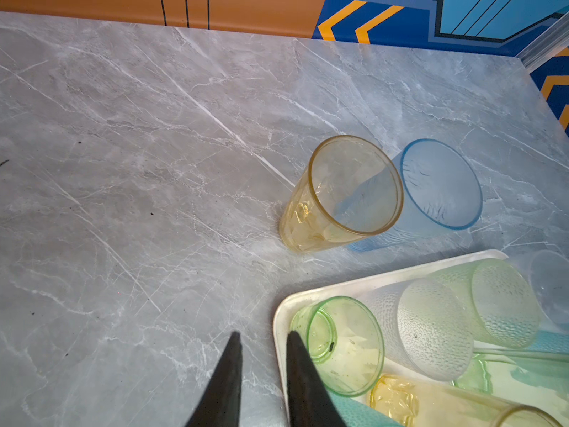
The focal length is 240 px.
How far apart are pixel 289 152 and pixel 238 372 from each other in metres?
0.316

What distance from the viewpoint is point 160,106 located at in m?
0.325

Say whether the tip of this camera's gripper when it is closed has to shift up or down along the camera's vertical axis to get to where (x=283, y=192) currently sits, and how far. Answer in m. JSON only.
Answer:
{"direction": "up", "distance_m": 0.077}

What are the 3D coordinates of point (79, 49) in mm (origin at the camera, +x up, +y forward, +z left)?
(220, 317, 295)

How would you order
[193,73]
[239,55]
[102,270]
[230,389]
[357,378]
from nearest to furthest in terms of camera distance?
[230,389] < [357,378] < [102,270] < [193,73] < [239,55]

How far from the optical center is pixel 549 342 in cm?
27.7

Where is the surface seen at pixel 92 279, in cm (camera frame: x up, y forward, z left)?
(-6.6, 24.1, 20.6)

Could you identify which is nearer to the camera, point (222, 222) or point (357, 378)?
point (357, 378)

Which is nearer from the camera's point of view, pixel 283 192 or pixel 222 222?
pixel 222 222

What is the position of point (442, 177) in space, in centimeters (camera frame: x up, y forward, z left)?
(3.5, 25.9, -16.0)

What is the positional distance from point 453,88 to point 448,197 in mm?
389

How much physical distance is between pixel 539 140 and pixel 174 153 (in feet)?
2.336

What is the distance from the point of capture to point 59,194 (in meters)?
0.256

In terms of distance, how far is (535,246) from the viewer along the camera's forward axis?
43.7 cm

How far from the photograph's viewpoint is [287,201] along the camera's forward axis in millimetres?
335

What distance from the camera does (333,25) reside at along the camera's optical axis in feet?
1.551

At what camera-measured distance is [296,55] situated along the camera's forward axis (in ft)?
1.411

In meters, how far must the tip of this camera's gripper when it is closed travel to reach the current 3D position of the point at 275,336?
0.185

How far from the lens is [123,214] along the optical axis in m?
0.269

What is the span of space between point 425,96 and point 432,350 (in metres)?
0.449

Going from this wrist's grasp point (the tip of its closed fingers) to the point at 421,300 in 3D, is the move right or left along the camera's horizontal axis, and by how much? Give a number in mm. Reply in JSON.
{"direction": "right", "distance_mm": 129}

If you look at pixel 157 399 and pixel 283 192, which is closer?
pixel 157 399

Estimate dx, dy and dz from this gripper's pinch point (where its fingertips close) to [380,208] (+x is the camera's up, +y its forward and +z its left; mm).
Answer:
(53, 127, -93)

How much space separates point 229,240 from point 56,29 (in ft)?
1.268

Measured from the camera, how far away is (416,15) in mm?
497

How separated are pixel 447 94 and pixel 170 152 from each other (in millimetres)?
541

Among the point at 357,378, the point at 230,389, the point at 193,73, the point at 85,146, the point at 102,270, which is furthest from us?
the point at 193,73
